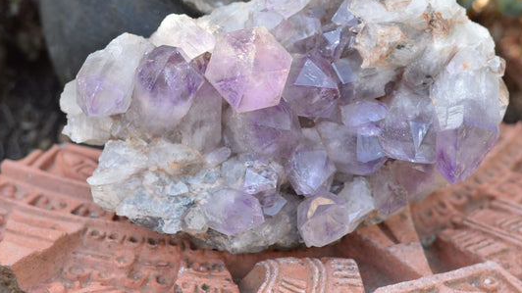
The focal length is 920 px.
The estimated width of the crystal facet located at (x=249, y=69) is 3.8 centimetres.
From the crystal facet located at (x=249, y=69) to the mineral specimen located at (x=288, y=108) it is 3.4 centimetres.
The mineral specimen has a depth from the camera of 42.9 centimetres.
